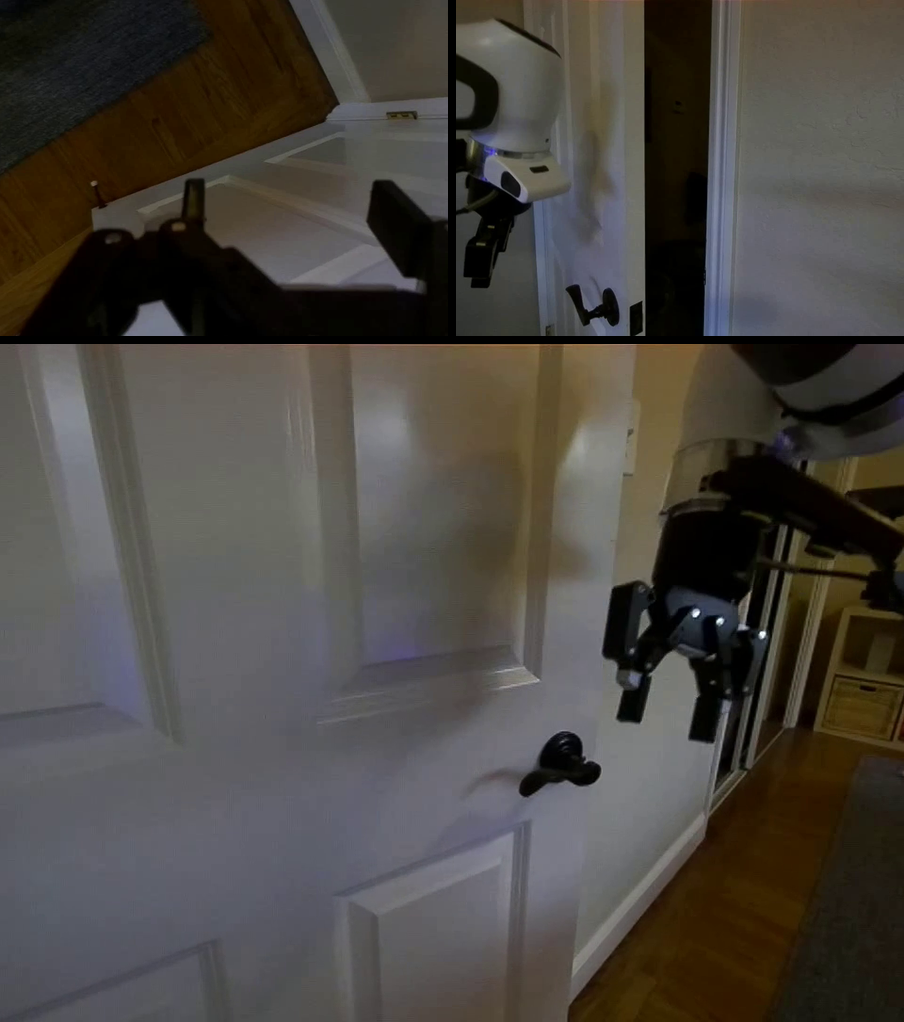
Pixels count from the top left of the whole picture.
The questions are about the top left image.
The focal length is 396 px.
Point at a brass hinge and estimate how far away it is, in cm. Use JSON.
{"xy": [402, 114], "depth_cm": 106.5}
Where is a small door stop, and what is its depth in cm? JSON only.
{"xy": [96, 194], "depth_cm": 114.6}
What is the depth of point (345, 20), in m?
1.163
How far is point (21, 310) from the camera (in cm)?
111.3
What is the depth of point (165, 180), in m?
1.217
